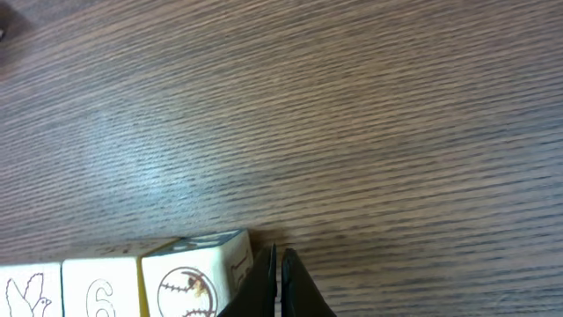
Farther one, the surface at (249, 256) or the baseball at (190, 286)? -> The surface at (249, 256).
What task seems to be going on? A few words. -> Lining up blocks, apparently
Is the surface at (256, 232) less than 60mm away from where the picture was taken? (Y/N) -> N.
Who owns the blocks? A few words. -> Can't tell from the photo
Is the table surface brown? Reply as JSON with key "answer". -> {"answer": "yes"}
